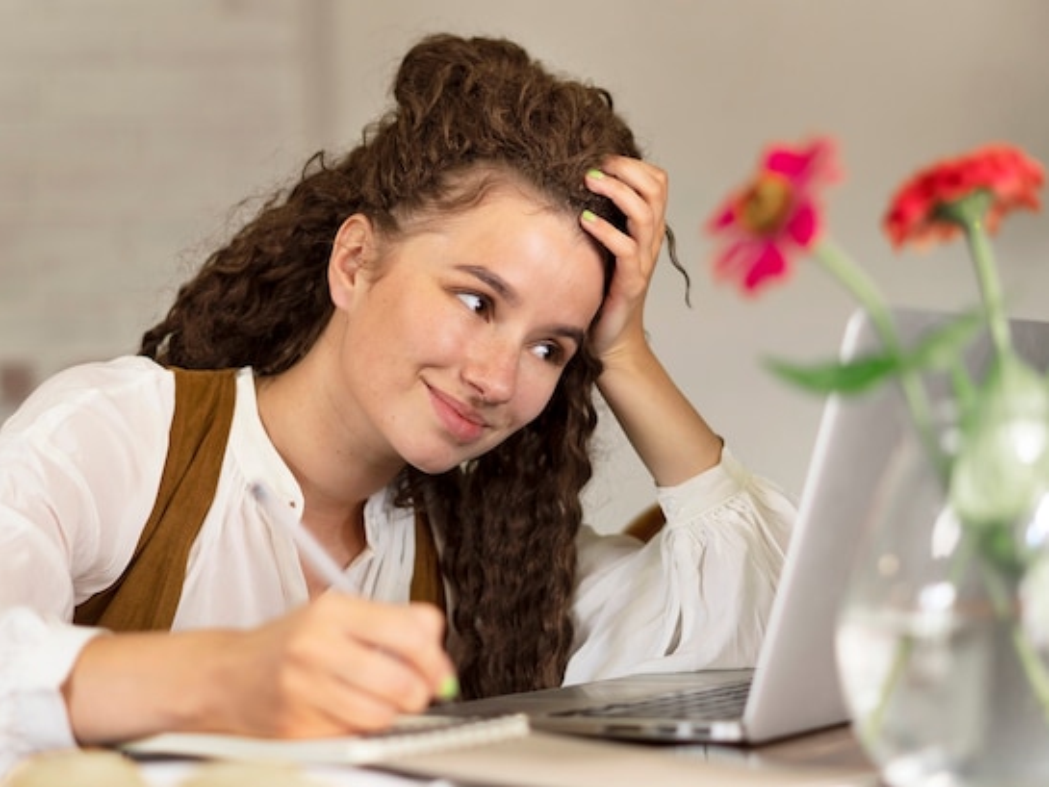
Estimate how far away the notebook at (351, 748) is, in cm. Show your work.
Edges: (130, 753), (528, 722)
Real size ≈ 15.9 cm
Size in pixels = √((528 - 130)² + (753 - 722)²) = 399 px
Focal length ≈ 3150 px
Depth = focal length · real size / size in pixels = 3150 · 15.9 / 399 = 125.5 cm
